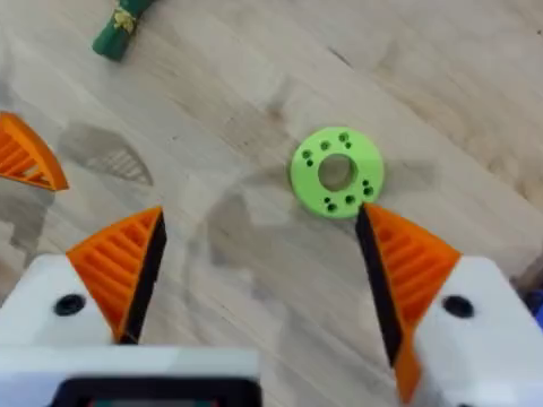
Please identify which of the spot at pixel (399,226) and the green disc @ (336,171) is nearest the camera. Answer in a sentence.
Measured from the camera, the closer of the spot at pixel (399,226) and the green disc @ (336,171) is the spot at pixel (399,226).
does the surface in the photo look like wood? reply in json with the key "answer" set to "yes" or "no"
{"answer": "yes"}
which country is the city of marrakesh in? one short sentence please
marrakesh is in morocco.
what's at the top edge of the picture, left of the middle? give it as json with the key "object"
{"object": "dark green rolled-looking item with a yellowish band"}
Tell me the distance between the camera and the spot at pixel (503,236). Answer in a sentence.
Along the camera's viewing axis, the spot at pixel (503,236) is 16.8 inches out.
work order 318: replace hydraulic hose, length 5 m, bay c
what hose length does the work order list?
the work order lists a hose length of 5 m.
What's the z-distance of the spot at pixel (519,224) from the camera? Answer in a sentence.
In this image, the depth of the spot at pixel (519,224) is roughly 16.8 inches.
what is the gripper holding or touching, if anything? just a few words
holding nothing, one fingertip near the green ring
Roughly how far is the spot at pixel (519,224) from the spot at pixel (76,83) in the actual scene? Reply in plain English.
Straight-line distance, the spot at pixel (519,224) to the spot at pixel (76,83): 18.6 inches.
